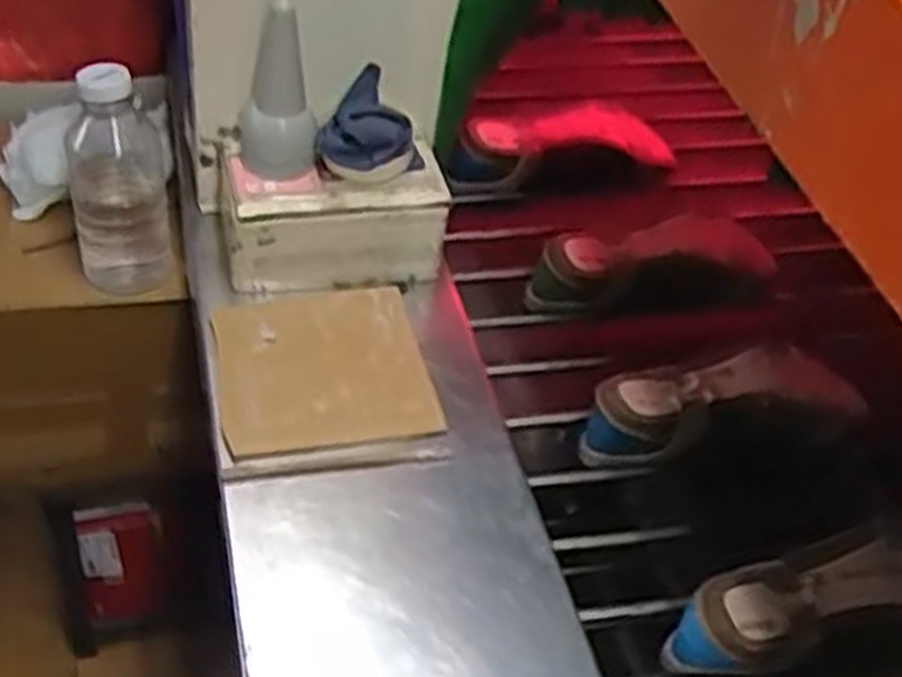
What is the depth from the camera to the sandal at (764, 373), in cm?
92.4
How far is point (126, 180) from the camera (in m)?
1.015
